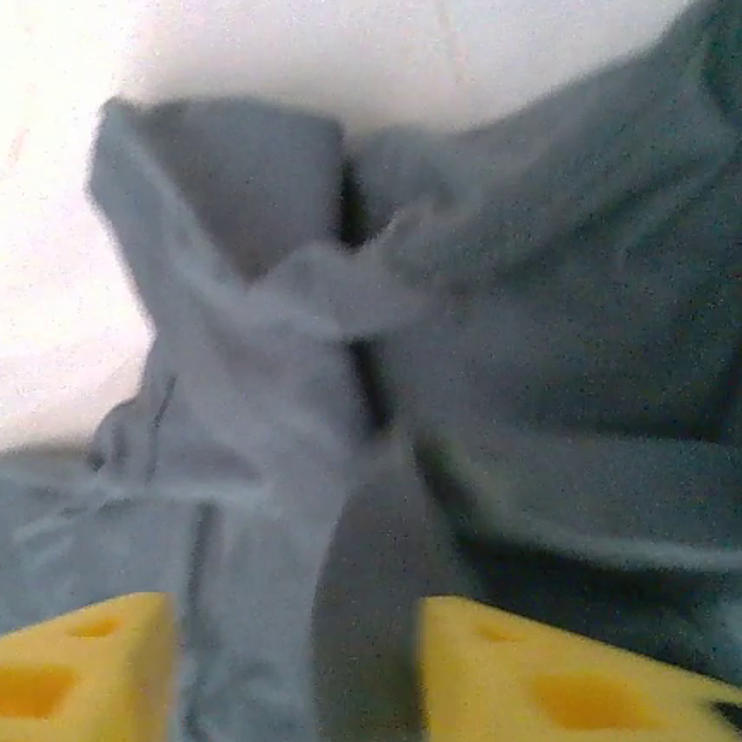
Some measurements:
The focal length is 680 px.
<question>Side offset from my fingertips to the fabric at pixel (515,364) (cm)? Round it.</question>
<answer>6 cm to the right, approximately.</answer>
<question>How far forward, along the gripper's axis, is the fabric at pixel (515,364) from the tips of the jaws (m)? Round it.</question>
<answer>0.09 m forward.</answer>
